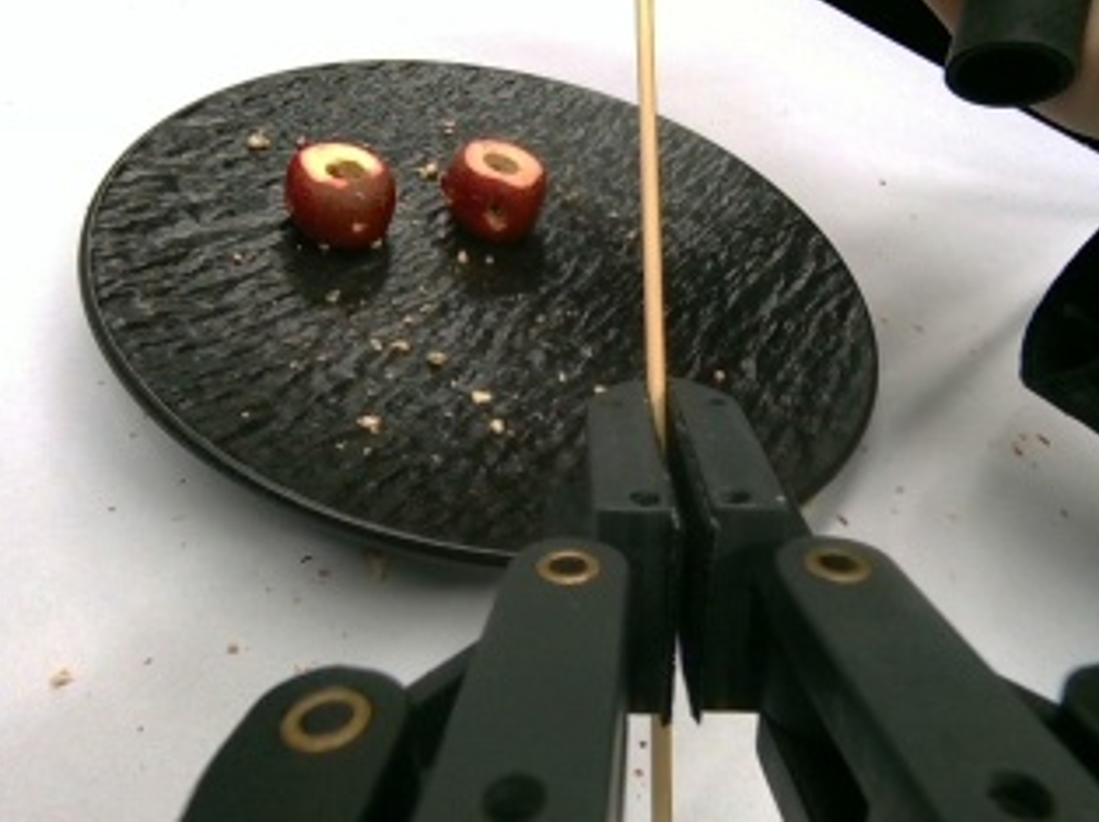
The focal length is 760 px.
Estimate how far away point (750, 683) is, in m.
0.079
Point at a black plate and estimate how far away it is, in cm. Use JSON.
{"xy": [253, 327], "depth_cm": 17.6}
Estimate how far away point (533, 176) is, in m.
0.225
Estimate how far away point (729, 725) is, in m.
0.149
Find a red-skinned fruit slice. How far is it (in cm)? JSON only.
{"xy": [337, 180], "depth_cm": 19.8}
